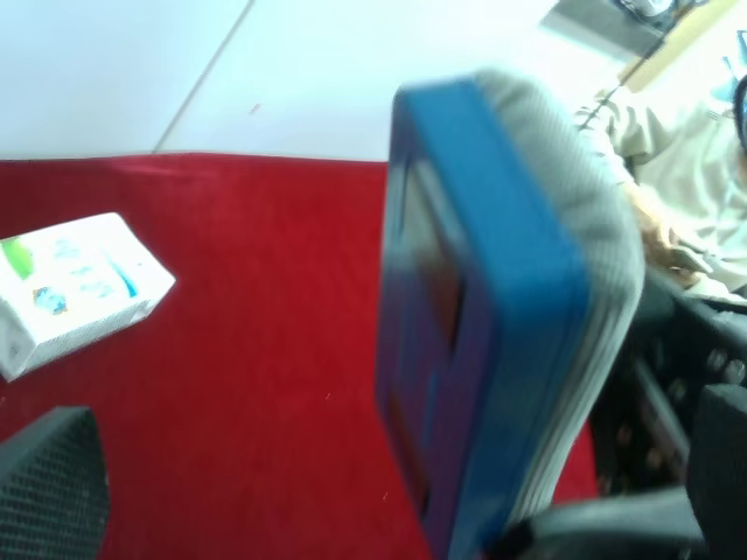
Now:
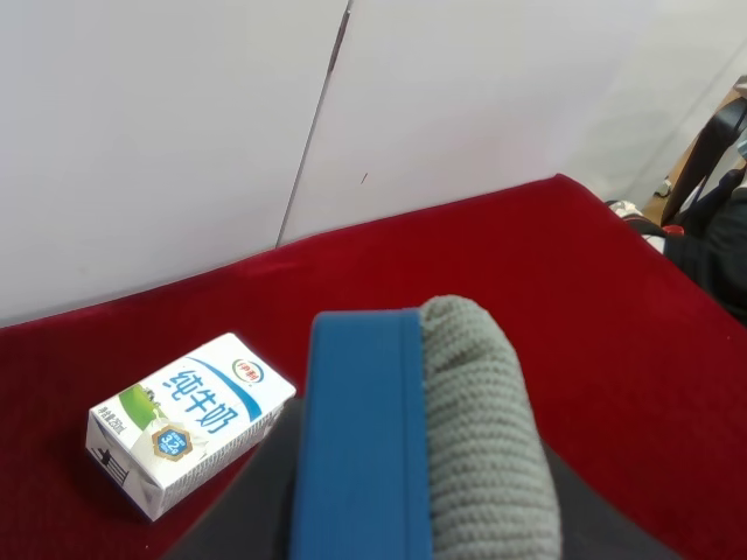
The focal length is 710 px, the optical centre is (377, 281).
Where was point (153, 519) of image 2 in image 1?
[15, 372]
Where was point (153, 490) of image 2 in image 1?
[24, 341]
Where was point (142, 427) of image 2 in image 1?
[22, 278]
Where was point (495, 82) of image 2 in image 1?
[388, 58]
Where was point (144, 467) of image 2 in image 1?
[18, 317]
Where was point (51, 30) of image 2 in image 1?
out of view
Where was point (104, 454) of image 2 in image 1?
out of view
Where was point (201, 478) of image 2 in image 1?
[68, 344]
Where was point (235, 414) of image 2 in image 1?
[113, 290]
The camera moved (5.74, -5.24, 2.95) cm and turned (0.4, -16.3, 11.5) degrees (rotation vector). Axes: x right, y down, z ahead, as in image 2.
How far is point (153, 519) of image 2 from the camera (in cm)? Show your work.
In image 1: (15, 372)
Lens distortion: small
Corrected for the turn = (15, 372) rotated by (-0.4, 16.3, -11.5) degrees = (264, 414)
Disparity in x = 264 - 153 = 111 px
Pixels from centre = 264 - 377 = -113 px
Depth = (focal length * move right - pixels from centre * move ahead) / disparity = (710 * 5.74 - (-113) * 2.95) / 111 = (4075.4 - (-333.35)) / 111 = 4408.75 / 111 = 39.7 cm
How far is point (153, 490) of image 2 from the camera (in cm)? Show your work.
In image 1: (24, 341)
Lens distortion: small
Corrected for the turn = (24, 341) rotated by (-0.4, 16.3, -11.5) degrees = (266, 385)
Disparity in x = 266 - 153 = 113 px
Pixels from centre = 266 - 377 = -111 px
Depth = (focal length * move right - pixels from centre * move ahead) / disparity = (710 * 5.74 - (-111) * 2.95) / 113 = (4075.4 - (-327.45)) / 113 = 4402.85 / 113 = 39.0 cm
